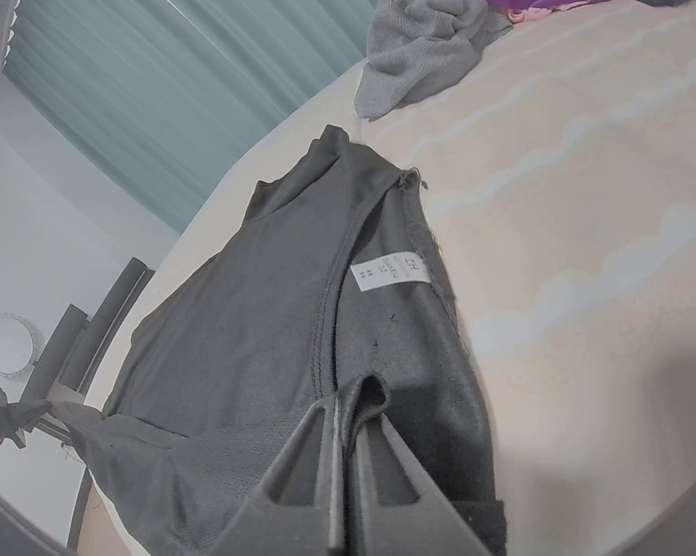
Q1. In this picture, how far from the camera is the spot at pixel (293,359)?
A) 5.9 centimeters B) 9.0 centimeters C) 20.8 centimeters D) 13.7 centimeters
A1. D

Q2. Is the spot at pixel (316,68) farther from the camera than the spot at pixel (185,409)?
A) Yes B) No
A2. A

Q3. ok so the spot at pixel (445,142) and the spot at pixel (166,119), which one is further away from the camera in this shot
A) the spot at pixel (166,119) B) the spot at pixel (445,142)
A3. A

Q4. Depth estimate for the spot at pixel (232,329), please.
A) 39.0 centimeters B) 19.8 centimeters
A4. B

Q5. Estimate how far from the lens the spot at pixel (544,172) is.
A) 10.9 centimeters B) 21.1 centimeters C) 40.8 centimeters
A5. A

Q6. Q: distance between the spot at pixel (445,142) and the spot at pixel (185,409)?
A) 27.7 centimeters B) 13.7 centimeters
A6. A

Q7. Measure the straight-line distance from the spot at pixel (316,68) to the spot at pixel (232,329).
A) 508.4 centimeters B) 284.3 centimeters C) 159.0 centimeters
A7. C

